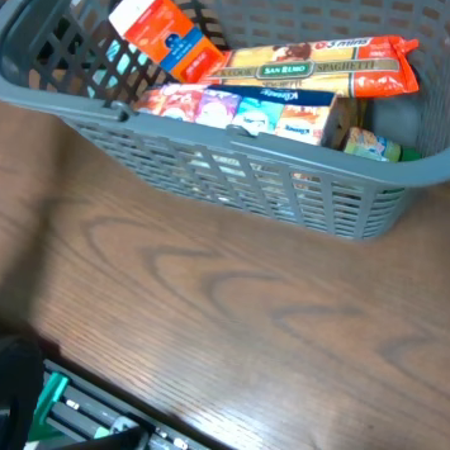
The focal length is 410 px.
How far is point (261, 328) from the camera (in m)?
0.514
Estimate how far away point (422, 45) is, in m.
0.472
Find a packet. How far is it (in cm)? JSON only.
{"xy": [356, 67], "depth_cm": 47.4}
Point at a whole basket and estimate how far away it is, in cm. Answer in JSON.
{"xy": [315, 192], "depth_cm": 36.9}
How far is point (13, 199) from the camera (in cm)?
64.3
